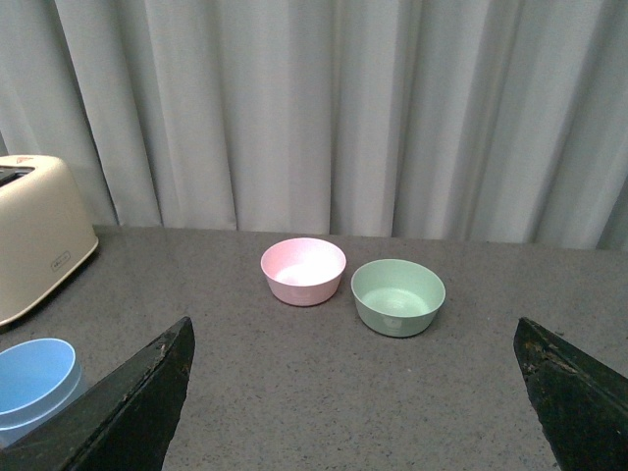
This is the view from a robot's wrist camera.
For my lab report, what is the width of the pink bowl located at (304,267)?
11.4 cm
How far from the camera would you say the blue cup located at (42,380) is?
35.8 cm
